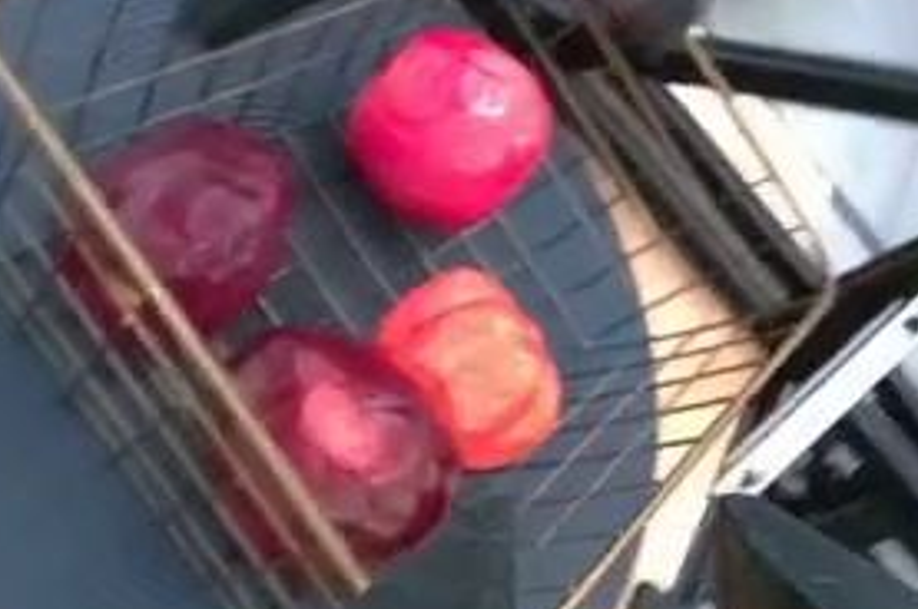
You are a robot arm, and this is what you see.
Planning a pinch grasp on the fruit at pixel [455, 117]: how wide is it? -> 0.080 m
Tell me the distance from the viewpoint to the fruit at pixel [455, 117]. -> 0.425 m
